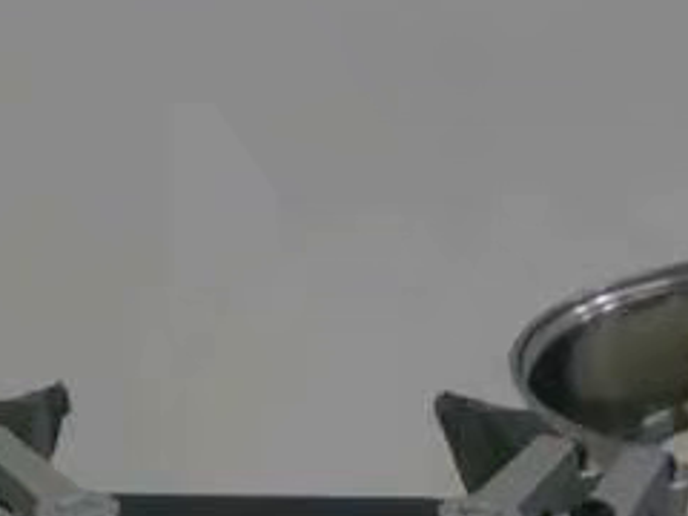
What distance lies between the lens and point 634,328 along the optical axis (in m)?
0.50

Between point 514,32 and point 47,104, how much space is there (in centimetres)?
33.4

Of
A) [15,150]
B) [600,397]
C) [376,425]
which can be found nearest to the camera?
[600,397]

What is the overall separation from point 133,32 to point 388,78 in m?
0.18

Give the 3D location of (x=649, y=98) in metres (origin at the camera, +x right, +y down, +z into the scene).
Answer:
(0.211, -0.113, 0.689)

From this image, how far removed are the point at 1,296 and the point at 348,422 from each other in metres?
0.27

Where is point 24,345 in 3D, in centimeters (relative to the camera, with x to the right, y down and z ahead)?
(-23.7, 6.5, 68.0)

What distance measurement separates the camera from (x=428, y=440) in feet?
2.39

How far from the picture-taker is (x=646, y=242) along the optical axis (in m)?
0.71

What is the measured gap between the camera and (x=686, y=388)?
509 mm

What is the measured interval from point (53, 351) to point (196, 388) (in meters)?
0.11

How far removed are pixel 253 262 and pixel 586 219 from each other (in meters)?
0.24

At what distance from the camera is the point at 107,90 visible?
0.65 metres

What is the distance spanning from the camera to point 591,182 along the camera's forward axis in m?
0.70

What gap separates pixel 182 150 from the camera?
0.66 metres

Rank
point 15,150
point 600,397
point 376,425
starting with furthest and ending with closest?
point 376,425 → point 15,150 → point 600,397

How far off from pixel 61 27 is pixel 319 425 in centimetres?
34.6

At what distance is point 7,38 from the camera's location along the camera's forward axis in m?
0.63

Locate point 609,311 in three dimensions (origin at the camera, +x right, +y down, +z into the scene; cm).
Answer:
(12.8, 2.5, 48.9)

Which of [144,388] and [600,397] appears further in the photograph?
[144,388]

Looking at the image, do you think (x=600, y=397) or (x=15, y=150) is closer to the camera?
(x=600, y=397)

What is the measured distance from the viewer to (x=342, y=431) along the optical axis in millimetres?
720
